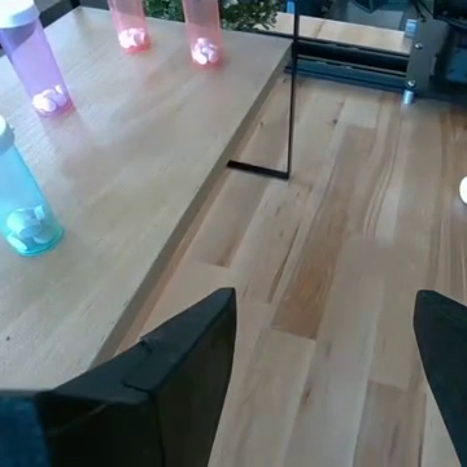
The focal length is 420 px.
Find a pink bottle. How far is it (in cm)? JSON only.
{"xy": [49, 104], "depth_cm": 26.1}
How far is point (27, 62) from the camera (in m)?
0.241
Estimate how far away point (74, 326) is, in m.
0.172
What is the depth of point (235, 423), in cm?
29.0
